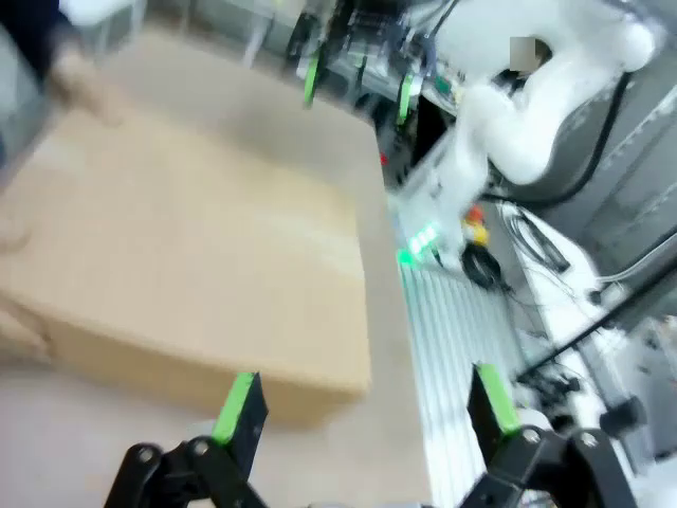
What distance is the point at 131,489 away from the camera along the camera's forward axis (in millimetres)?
79

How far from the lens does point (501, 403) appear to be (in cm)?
10.9

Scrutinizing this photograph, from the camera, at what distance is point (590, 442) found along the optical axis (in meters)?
0.079

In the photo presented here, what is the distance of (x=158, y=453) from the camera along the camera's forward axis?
94 millimetres

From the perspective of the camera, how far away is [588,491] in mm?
69

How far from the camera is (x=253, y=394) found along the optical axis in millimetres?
134

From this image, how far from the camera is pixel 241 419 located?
0.117m

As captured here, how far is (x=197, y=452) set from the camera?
96mm
